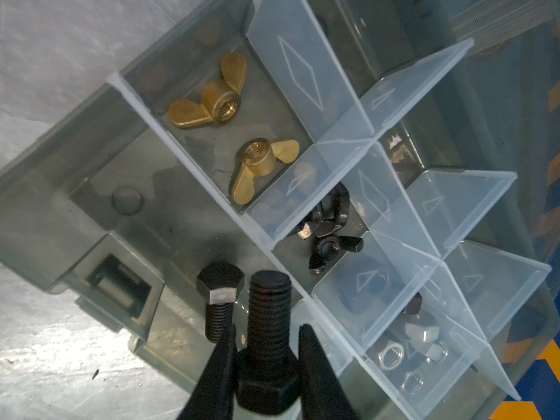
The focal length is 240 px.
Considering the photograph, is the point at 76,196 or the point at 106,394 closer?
the point at 76,196

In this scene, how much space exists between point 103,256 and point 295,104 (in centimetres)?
12.3

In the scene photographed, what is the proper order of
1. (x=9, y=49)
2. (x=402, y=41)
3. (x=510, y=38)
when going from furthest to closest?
(x=510, y=38)
(x=402, y=41)
(x=9, y=49)

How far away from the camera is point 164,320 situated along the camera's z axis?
0.468 ft

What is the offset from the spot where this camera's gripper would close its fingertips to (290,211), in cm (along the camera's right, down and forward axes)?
(1.0, -4.8, 0.4)

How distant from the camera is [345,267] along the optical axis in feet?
0.536

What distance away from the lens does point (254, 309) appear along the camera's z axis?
0.077 meters

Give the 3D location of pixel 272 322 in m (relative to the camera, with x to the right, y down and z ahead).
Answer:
(-0.003, 0.033, 0.075)

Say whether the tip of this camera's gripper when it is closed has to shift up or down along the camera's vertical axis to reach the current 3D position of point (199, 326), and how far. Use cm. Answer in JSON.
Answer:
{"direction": "down", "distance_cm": 2.1}

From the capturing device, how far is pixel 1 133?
102 mm

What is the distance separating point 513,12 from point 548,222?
0.187 meters

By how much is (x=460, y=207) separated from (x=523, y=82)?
0.154 meters

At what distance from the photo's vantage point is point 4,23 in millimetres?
96

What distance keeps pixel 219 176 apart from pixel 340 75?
7.9cm

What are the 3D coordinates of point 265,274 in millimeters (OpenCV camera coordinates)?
(-5, 21, 82)

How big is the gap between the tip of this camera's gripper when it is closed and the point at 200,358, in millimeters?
87

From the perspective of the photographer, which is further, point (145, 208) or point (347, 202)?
point (347, 202)

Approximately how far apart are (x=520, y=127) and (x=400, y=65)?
0.153 metres

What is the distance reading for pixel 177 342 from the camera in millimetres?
148

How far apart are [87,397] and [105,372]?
1.7 cm

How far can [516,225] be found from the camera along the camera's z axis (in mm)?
160

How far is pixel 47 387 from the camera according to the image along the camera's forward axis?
0.128 meters

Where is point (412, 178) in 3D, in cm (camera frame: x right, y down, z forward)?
(9.8, -2.2, 18.1)

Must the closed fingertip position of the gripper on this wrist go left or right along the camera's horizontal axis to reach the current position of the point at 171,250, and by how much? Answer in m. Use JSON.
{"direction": "left", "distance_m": 0.057}

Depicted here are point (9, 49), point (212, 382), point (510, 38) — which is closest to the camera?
point (212, 382)

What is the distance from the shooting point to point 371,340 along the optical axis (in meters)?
0.118
